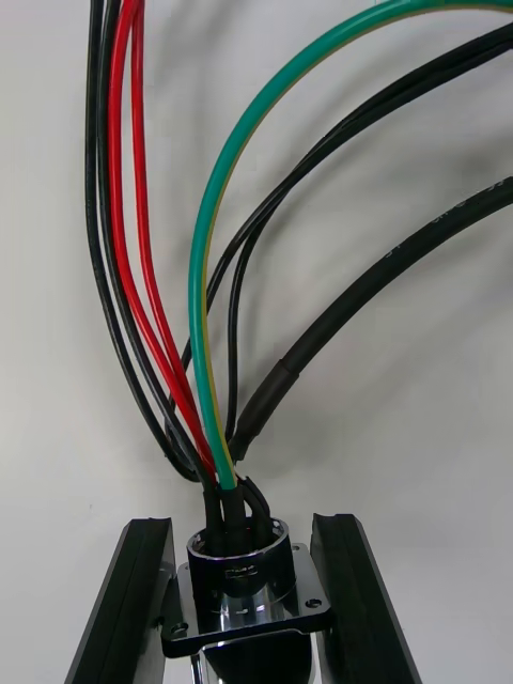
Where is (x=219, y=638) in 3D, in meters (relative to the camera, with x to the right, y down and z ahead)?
(-0.006, 0.056, 0.077)

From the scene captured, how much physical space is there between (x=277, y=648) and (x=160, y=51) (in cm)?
13.5

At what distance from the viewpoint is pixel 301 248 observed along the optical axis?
0.344 ft

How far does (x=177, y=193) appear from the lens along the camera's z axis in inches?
4.34

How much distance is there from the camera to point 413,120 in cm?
10.0

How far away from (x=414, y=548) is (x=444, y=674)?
4.5 centimetres

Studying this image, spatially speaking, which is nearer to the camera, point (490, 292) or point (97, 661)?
point (97, 661)

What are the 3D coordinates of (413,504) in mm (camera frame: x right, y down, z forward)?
(46, 47, 119)

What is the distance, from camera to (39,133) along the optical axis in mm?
113

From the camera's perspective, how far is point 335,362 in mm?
113

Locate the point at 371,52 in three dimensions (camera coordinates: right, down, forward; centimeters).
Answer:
(2.9, -6.9, 10.0)

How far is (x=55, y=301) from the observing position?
12.5cm

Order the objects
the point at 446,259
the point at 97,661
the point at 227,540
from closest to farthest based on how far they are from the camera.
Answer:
the point at 97,661
the point at 227,540
the point at 446,259

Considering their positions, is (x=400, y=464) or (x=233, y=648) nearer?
(x=233, y=648)

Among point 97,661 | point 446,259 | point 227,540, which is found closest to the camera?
point 97,661

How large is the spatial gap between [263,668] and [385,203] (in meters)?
0.105

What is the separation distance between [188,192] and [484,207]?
70 millimetres

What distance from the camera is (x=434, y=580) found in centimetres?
12.4

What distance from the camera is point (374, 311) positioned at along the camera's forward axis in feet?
0.364

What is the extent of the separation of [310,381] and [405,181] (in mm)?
56

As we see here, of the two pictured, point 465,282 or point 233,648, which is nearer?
point 233,648

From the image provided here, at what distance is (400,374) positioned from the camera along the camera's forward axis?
113 mm

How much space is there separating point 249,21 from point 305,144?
0.032 m
